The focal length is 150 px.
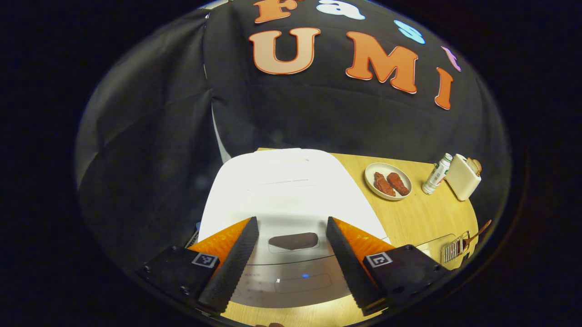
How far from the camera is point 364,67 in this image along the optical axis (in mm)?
409

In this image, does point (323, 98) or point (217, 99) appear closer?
point (323, 98)

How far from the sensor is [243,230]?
12.1 centimetres

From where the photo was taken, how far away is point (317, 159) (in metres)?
0.28

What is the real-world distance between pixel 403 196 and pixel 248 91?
861mm

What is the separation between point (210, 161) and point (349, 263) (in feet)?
3.02

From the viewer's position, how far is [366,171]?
485 mm

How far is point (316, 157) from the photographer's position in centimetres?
28.0

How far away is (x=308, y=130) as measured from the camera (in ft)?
2.24

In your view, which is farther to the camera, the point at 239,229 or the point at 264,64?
the point at 264,64

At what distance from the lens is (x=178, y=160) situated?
1.768 feet

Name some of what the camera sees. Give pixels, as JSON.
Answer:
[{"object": "rice cooker", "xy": [291, 190]}]

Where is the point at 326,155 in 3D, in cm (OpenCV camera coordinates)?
(6.7, -2.1, 28.0)

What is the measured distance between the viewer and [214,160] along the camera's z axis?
840mm

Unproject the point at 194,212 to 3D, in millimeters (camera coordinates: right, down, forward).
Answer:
(-576, 317, 675)

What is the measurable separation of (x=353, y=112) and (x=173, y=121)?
81.2 cm

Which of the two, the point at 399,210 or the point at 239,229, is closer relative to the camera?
the point at 239,229

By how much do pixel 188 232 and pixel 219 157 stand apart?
0.60 m
